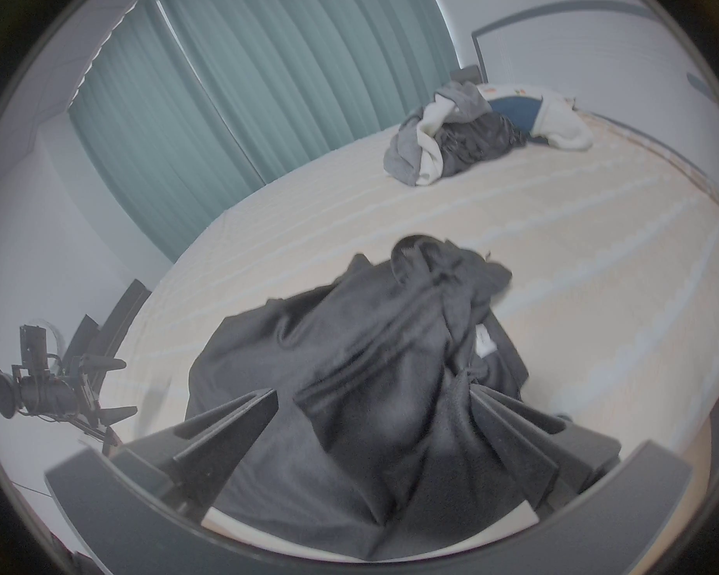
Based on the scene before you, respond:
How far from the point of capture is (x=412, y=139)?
290mm

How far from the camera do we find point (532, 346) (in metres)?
0.100

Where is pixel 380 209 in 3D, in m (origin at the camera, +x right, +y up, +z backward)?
(0.031, 0.118, -0.293)

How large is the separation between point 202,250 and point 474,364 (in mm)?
955

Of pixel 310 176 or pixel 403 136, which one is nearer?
pixel 403 136

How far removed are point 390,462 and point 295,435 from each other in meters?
0.067

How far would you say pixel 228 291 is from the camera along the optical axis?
0.324 m

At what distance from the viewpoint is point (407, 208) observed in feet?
0.867

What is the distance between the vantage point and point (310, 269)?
0.838 ft

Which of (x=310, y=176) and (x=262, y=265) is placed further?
(x=310, y=176)

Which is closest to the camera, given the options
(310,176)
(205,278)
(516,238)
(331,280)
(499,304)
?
(499,304)

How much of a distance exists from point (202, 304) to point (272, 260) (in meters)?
0.185

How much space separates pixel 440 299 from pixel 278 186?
103.2 cm

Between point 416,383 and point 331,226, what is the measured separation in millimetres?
272

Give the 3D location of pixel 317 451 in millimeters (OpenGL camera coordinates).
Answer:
(-27, -101, -102)

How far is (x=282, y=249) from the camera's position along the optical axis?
338 millimetres

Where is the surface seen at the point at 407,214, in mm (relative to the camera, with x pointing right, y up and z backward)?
(63, 97, -255)

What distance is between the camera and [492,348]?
110mm

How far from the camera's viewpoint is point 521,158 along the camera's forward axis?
0.843ft

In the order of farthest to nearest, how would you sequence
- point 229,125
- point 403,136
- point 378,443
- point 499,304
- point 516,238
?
point 229,125 > point 403,136 > point 516,238 > point 499,304 > point 378,443

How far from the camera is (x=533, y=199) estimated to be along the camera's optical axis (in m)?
0.183

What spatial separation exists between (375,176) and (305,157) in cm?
126.7

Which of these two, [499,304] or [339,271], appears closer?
[499,304]
